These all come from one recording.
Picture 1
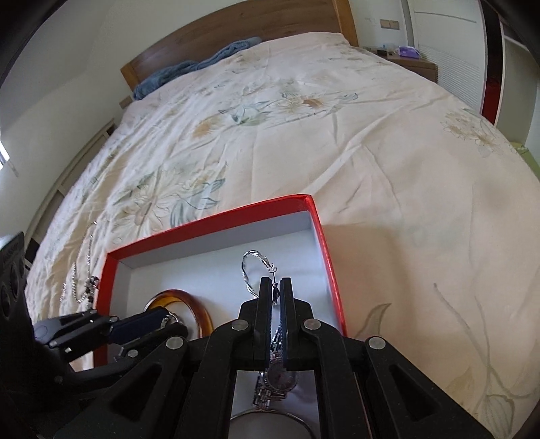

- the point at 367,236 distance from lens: 13 cm
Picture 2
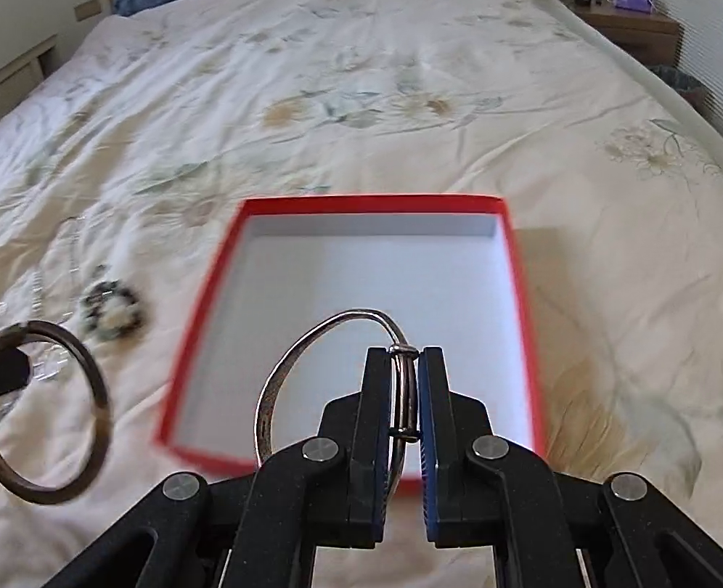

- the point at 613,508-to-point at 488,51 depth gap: 58 cm
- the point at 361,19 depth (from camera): 87 cm
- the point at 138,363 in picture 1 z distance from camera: 5 cm
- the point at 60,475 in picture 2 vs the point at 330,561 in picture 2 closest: the point at 330,561 in picture 2
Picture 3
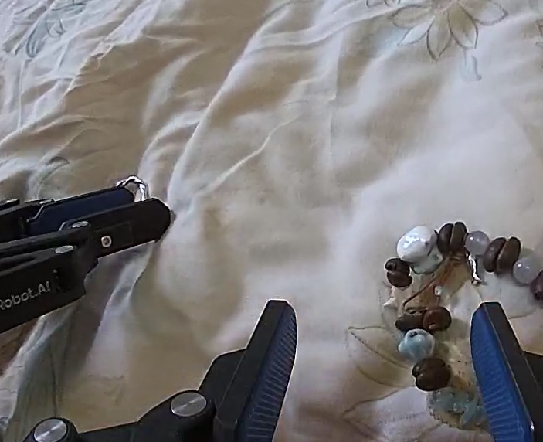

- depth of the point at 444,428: 12 cm
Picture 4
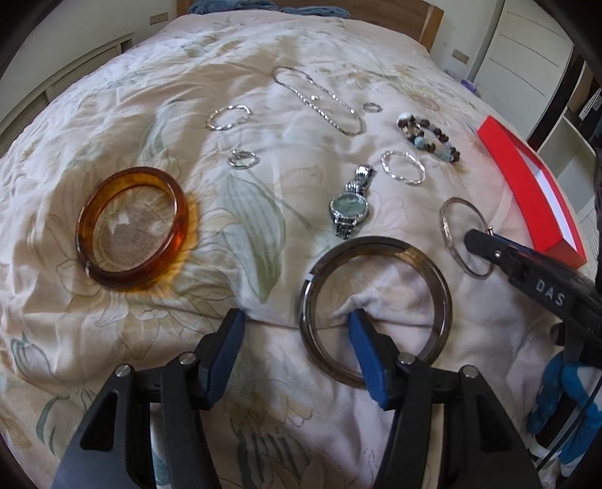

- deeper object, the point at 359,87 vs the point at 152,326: the point at 359,87
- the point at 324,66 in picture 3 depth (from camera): 22 cm
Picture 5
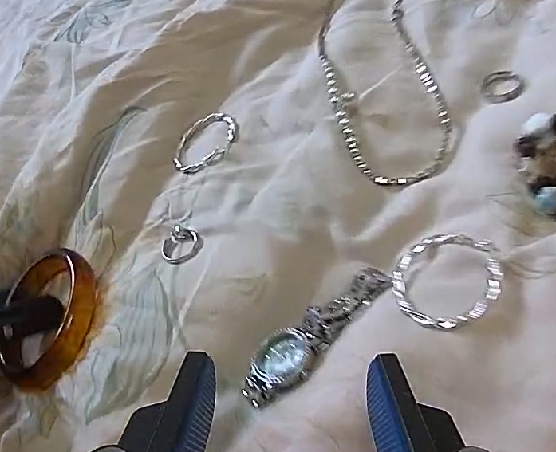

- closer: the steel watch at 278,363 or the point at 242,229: the steel watch at 278,363
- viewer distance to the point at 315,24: 29 cm
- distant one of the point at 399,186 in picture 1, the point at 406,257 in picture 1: the point at 399,186 in picture 1
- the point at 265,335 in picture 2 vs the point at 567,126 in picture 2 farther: the point at 567,126 in picture 2
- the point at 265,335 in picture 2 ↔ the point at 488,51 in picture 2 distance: 61 cm
